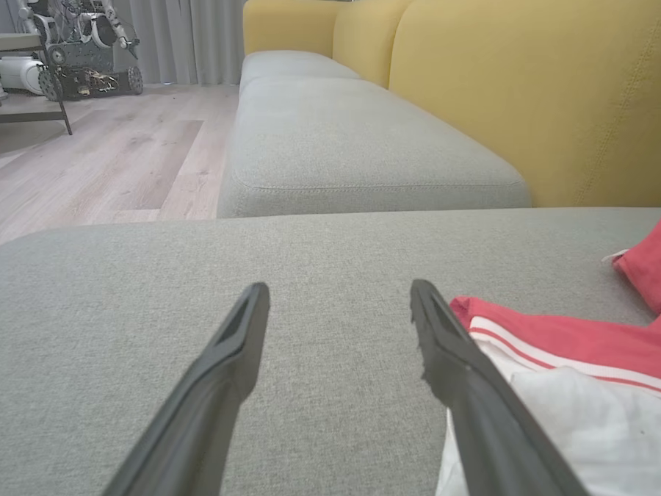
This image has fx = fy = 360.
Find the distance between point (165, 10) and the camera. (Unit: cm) Close to 303.9 cm.
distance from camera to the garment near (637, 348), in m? Around 0.185 m.
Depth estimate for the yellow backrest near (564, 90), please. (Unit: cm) Depth: 62.6 cm.
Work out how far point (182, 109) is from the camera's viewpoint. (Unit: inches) Roughly 95.7 in from the viewpoint.
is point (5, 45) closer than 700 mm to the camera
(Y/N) N
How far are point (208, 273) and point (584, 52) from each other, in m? Close to 0.696 m.
